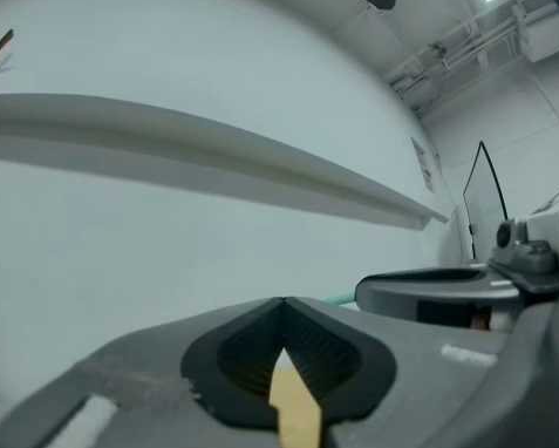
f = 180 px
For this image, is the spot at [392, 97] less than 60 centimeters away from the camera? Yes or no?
no

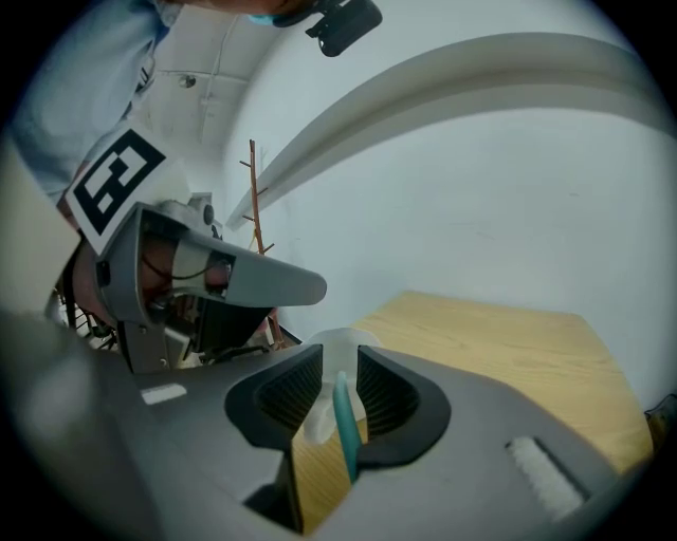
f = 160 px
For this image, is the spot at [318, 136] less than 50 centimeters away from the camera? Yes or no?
no

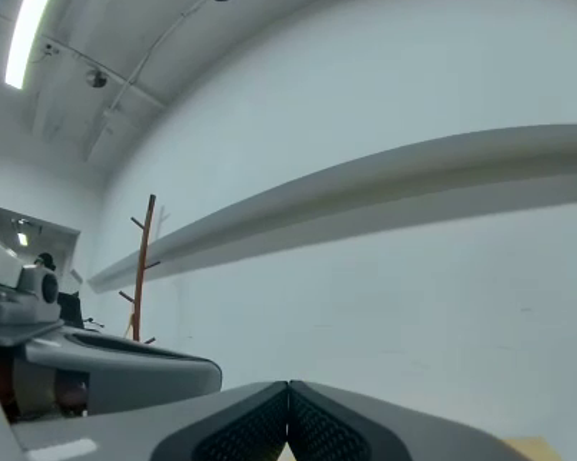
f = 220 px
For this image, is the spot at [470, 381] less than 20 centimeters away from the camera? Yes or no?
no

